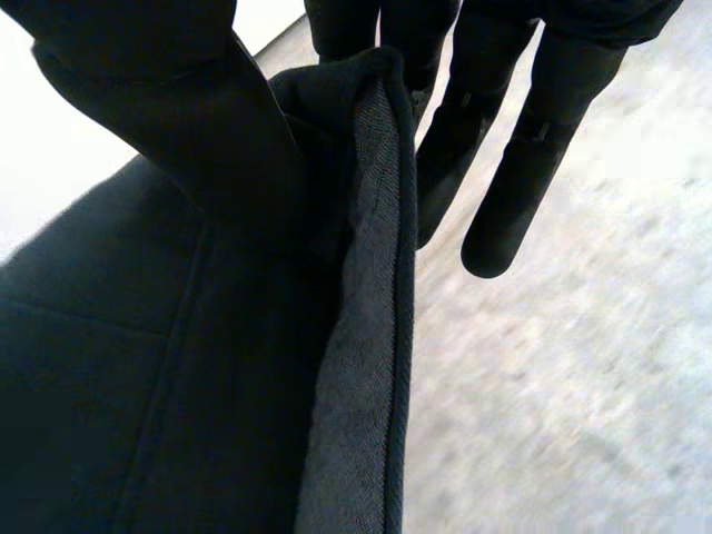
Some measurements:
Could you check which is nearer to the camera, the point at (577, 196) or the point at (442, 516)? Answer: point at (442, 516)
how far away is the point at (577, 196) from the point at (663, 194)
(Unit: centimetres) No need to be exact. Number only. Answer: 11
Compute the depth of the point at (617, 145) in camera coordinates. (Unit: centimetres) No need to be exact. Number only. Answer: 67
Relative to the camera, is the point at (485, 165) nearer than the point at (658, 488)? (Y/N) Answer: N.
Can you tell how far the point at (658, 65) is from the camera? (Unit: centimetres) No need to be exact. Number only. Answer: 72
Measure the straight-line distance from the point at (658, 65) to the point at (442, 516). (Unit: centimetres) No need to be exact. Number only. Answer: 77
